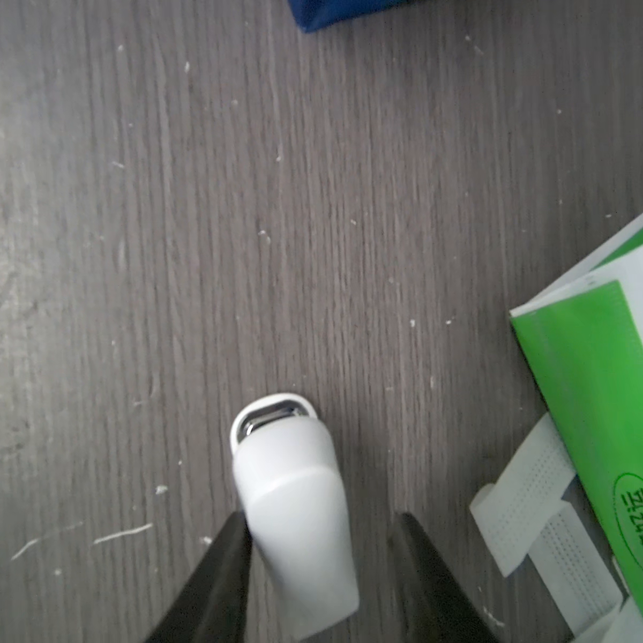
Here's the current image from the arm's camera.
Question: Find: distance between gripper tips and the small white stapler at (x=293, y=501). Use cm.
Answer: About 2.3 centimetres

